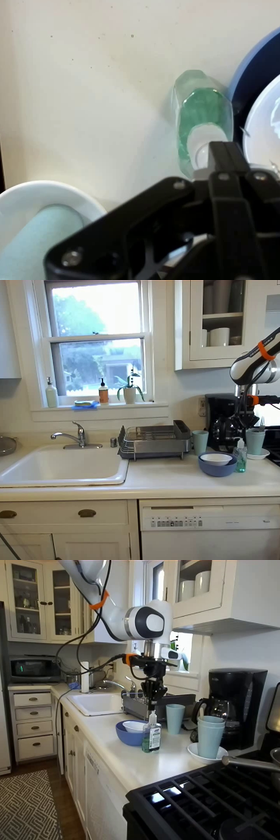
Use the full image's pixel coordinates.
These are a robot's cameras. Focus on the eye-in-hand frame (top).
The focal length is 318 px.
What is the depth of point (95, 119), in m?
0.332
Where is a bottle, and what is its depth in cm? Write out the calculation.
Position in the image: (206, 106)
Endpoints: (176, 126), (233, 118)
Apparent size = √((233 − 176)² + (126 − 118)²) = 58 px
Physical size ≈ 4.2 cm
Distance = focal length × physical size ÷ apparent size = 318 × 4.2 ÷ 58 = 23.0 cm
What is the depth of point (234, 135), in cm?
28.2
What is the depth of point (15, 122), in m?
0.331
